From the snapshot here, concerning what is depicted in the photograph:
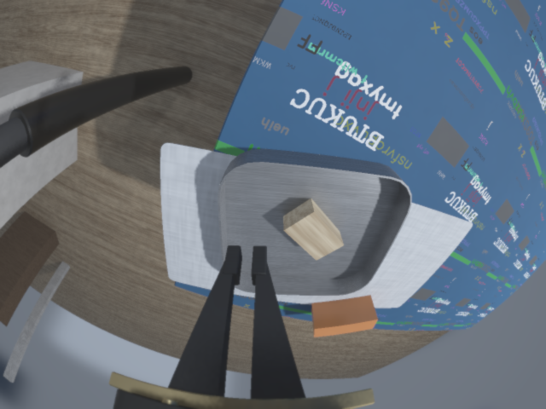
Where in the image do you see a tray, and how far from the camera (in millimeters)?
(339, 197), 284 millimeters

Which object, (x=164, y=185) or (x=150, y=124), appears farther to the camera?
(x=150, y=124)

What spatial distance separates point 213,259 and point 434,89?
0.401 metres

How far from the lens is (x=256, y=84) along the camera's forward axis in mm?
211

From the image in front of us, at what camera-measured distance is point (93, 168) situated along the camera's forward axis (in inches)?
45.48

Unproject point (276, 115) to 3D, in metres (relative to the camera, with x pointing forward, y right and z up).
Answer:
(0.230, 0.004, 0.095)

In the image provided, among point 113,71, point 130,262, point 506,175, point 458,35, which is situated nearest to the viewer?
point 458,35

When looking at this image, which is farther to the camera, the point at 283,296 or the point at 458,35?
the point at 283,296

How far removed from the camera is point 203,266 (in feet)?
1.216

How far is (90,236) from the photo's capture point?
4.977 ft

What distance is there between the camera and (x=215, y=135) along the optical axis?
1.071 meters

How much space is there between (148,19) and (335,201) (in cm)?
117.3

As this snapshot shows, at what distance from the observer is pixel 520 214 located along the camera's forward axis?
30.6 cm

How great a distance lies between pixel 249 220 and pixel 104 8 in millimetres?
1351

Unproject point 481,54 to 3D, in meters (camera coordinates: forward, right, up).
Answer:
(0.158, 0.269, 0.194)

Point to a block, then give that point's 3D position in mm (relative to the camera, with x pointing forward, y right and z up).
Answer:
(312,230), at (278, 49, -32)

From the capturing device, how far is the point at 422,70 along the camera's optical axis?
18.8 cm

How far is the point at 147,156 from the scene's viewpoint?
112.7 centimetres

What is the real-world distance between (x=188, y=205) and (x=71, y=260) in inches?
103.49
